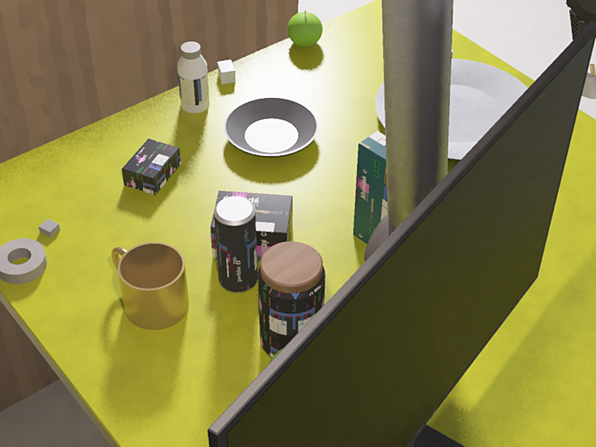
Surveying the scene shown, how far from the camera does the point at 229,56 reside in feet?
7.227

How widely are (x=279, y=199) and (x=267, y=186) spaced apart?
113 mm

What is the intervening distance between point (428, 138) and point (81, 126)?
1.174m

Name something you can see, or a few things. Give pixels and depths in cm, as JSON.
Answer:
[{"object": "plate", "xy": [271, 126], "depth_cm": 164.2}, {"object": "box", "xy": [151, 166], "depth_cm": 152.5}]

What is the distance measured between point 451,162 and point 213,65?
30.23 inches

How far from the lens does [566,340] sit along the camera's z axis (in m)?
1.334

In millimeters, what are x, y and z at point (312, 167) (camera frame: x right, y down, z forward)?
(22, -86, 1577)

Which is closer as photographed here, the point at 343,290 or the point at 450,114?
the point at 343,290

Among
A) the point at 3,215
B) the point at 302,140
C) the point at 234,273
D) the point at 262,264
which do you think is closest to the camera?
the point at 262,264

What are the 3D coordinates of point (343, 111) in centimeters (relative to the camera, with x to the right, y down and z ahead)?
(7.3, -18.2, 167.6)

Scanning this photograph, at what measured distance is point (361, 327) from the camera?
789 mm

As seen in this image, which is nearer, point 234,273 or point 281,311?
point 281,311

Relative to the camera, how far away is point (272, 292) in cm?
122.3

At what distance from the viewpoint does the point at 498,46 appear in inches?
135.88

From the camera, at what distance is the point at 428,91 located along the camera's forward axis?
0.977 m

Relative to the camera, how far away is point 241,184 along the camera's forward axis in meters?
1.548

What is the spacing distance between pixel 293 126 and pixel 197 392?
53.0cm

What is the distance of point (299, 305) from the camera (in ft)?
4.023
